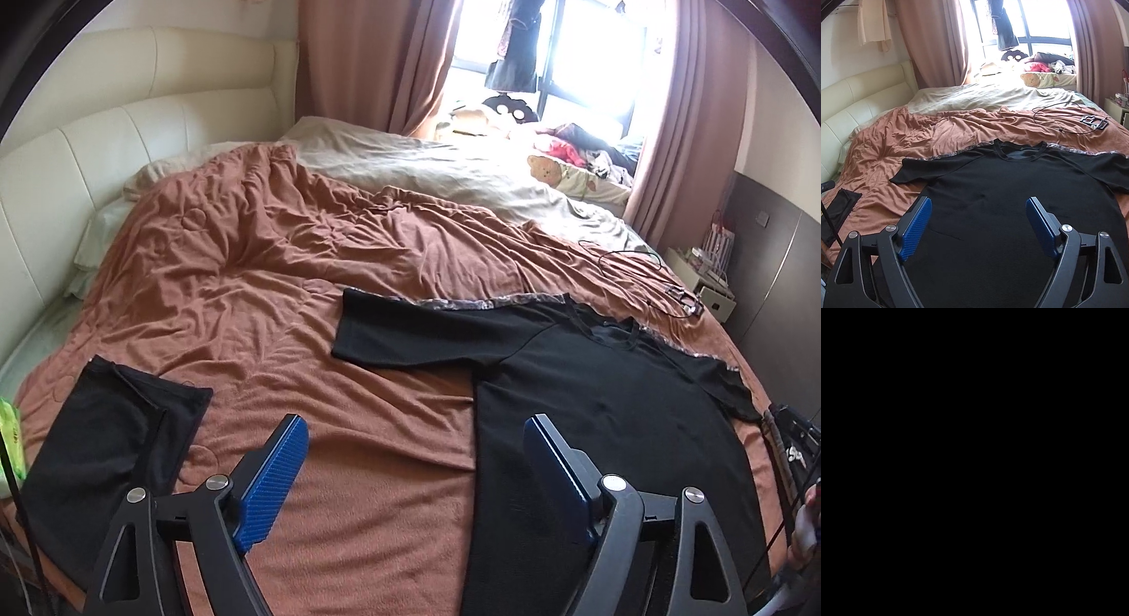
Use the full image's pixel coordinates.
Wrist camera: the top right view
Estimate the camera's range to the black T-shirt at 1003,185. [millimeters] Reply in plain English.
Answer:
The range from the camera to the black T-shirt at 1003,185 is 370mm.
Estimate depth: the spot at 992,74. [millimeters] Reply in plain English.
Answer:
Seen from the camera, the spot at 992,74 lies at a depth of 1464mm.
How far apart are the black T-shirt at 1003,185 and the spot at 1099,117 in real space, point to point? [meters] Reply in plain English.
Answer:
As the crow flies, the black T-shirt at 1003,185 to the spot at 1099,117 is 0.60m.
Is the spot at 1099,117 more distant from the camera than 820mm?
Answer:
no
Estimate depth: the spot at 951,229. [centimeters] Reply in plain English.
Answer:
The spot at 951,229 sits 28cm from the camera.
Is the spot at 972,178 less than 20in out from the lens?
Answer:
yes
